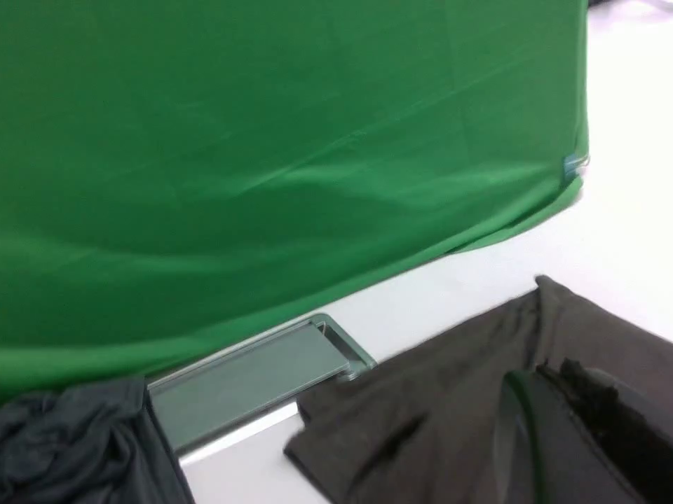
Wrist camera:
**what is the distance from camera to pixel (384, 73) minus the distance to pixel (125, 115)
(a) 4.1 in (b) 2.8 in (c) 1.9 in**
(a) 4.1 in

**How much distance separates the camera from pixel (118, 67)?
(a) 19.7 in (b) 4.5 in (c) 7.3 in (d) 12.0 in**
(a) 19.7 in

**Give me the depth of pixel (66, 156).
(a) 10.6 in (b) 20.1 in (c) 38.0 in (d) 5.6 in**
(b) 20.1 in

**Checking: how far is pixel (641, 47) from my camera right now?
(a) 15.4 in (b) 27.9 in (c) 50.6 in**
(c) 50.6 in

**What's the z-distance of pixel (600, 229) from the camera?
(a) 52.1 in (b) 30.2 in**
(b) 30.2 in

